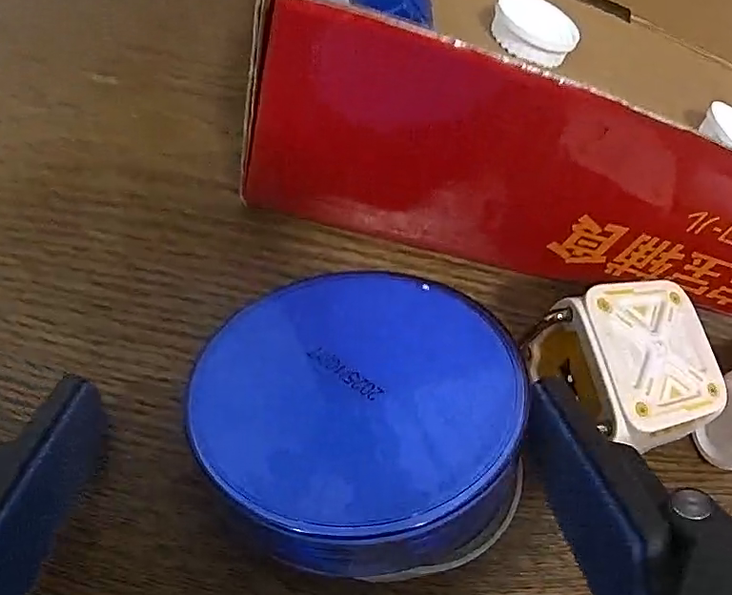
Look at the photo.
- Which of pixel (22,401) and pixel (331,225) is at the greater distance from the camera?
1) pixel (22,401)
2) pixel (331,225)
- 2
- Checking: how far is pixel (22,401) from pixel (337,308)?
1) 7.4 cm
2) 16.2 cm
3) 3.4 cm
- 1
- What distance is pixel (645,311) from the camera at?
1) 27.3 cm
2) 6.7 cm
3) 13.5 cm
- 3
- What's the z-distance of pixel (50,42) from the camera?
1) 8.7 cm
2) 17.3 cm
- 2
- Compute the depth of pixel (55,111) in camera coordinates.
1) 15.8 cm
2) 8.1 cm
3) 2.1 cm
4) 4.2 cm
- 1
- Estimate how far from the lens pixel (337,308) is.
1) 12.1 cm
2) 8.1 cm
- 1
